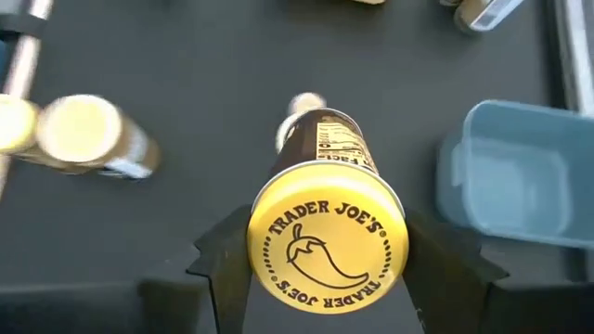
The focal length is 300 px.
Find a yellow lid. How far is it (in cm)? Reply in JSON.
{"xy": [329, 235], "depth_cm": 8.5}
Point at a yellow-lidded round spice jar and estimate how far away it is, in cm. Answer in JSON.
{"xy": [89, 135], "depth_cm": 24.7}
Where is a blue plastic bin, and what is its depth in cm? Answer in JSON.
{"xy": [516, 159], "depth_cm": 40.4}
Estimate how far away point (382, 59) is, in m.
0.419
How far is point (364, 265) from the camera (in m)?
0.087
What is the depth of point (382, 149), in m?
0.391
